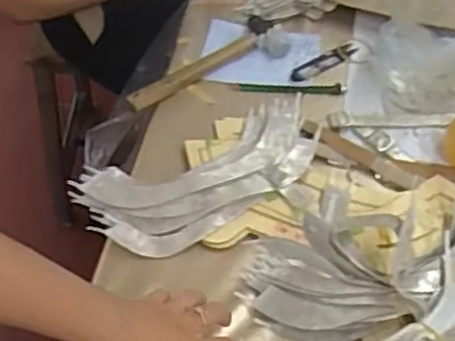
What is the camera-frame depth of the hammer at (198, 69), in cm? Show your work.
Edge pixels: (127, 99), (286, 34)
Real size across the line of sight ≈ 21.4 cm
Size in the image = sqrt((286 - 127)^2 + (99 - 34)^2) = 172 px
Focal length ≈ 690 px
Depth = focal length * real size / size in the image = 690 * 21.4 / 172 = 85.8 cm
